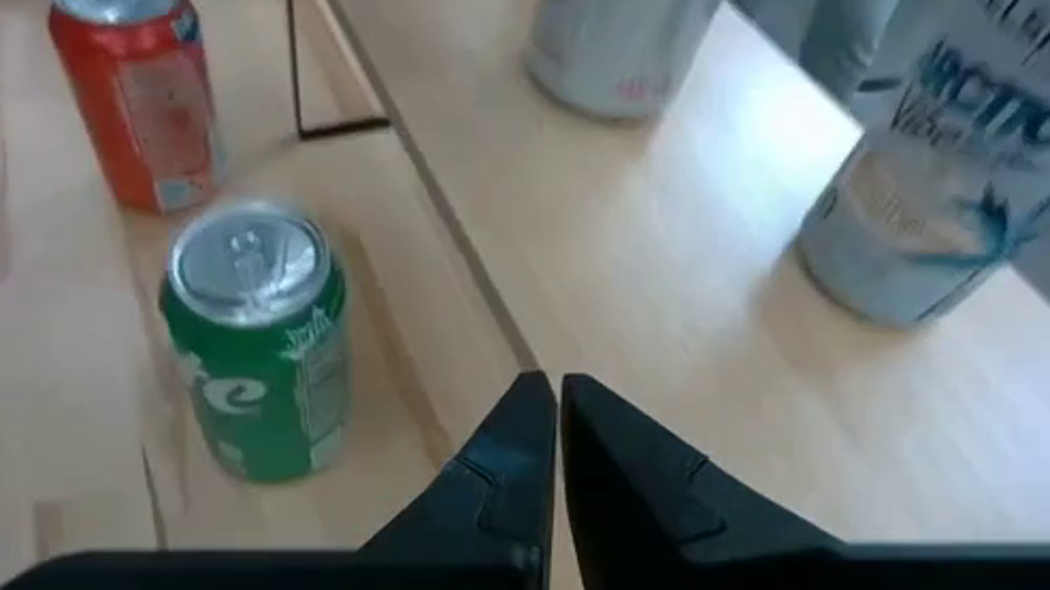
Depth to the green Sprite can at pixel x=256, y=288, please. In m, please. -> Approximately 0.226 m.
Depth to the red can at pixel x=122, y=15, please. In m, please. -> Approximately 0.304 m.
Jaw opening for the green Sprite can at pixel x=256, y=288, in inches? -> I'd say 2.3 in.
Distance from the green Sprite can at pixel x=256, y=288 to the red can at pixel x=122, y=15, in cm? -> Straight line: 16.8 cm.
